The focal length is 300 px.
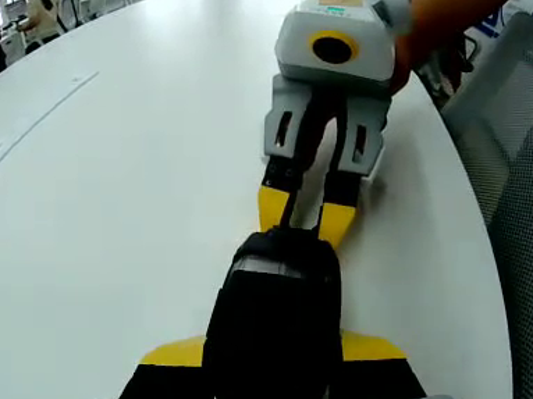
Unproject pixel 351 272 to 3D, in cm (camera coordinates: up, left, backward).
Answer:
(-5.0, -5.7, -19.1)

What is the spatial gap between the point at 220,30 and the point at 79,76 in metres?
0.337

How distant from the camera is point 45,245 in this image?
207 millimetres

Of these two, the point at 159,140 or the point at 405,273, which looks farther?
the point at 159,140

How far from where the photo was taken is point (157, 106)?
0.350 metres

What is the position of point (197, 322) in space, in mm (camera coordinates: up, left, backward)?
(-77, 43, -170)

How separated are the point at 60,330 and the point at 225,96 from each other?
1.036 feet

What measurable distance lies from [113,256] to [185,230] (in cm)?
6.2

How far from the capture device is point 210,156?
0.908 ft

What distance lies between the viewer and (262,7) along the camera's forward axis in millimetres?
793

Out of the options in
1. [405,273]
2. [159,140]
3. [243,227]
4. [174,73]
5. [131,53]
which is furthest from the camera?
[131,53]

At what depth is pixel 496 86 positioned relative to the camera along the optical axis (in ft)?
0.872

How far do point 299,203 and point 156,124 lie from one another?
20.0cm

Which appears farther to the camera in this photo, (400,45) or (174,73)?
(174,73)

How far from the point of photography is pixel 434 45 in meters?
0.248

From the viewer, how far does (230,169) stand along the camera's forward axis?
26.3 cm

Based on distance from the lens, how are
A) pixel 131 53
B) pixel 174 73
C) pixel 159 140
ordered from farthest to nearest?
pixel 131 53, pixel 174 73, pixel 159 140

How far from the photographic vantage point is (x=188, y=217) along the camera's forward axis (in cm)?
22.7

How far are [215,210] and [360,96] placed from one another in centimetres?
14.2

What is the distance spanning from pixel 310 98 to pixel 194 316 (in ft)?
0.551

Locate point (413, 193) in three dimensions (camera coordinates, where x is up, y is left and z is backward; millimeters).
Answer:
(4, -129, -237)

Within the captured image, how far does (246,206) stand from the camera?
0.765 feet

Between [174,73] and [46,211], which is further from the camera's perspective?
[174,73]
